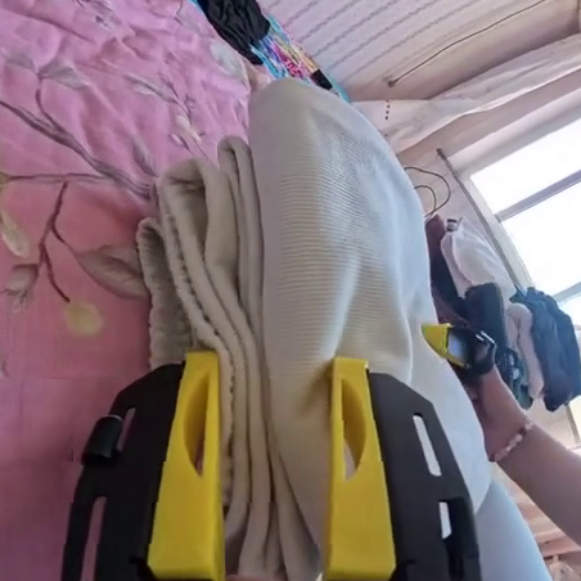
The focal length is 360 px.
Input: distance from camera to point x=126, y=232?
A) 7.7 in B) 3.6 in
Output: A)
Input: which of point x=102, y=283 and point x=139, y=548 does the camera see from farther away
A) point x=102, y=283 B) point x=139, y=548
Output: A)
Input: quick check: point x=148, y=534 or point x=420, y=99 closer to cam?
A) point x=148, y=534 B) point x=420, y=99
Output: A)
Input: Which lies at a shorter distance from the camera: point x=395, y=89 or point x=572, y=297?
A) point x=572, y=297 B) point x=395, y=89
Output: A)
